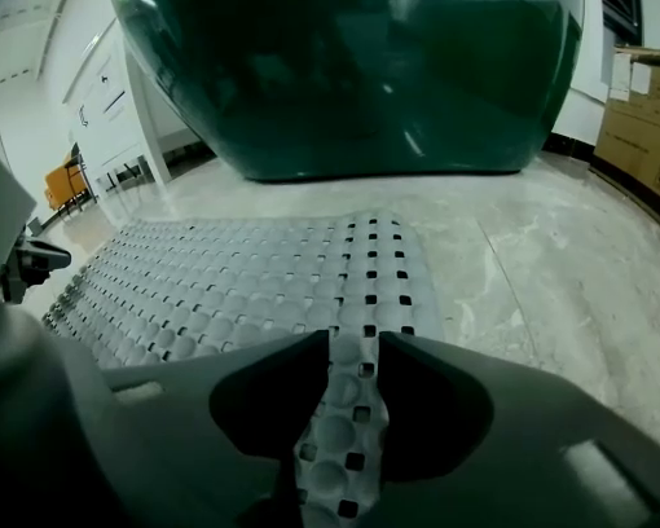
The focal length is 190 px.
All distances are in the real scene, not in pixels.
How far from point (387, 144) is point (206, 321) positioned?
36.3 centimetres

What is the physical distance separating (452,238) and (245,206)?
0.345 m

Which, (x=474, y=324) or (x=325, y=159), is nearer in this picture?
(x=474, y=324)

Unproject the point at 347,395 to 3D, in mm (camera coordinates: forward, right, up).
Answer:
(118, 9, -87)

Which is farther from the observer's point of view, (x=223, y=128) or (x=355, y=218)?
(x=223, y=128)

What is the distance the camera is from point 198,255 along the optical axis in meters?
0.250

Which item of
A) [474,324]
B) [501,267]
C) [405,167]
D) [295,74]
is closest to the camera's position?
[474,324]

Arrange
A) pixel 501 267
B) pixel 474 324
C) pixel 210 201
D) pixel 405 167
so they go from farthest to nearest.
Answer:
pixel 210 201 → pixel 405 167 → pixel 501 267 → pixel 474 324

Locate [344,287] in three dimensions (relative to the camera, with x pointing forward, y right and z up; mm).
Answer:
(179, 13, -22)

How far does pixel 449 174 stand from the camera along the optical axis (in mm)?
336

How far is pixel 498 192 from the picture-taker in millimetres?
264

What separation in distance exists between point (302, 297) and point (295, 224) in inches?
4.75

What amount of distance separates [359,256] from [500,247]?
0.568 feet

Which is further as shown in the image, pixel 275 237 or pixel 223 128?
pixel 223 128

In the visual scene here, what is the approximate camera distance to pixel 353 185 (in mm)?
342

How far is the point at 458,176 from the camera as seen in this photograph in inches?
12.69

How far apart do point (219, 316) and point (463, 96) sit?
1.439 ft

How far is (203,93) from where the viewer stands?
0.788 ft

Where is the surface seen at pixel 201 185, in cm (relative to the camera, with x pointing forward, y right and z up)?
(51.3, -39.1, 22.1)

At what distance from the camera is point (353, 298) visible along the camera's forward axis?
169 mm

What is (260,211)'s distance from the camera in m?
0.319

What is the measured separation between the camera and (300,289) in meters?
0.187

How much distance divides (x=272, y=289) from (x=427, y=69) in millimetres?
354
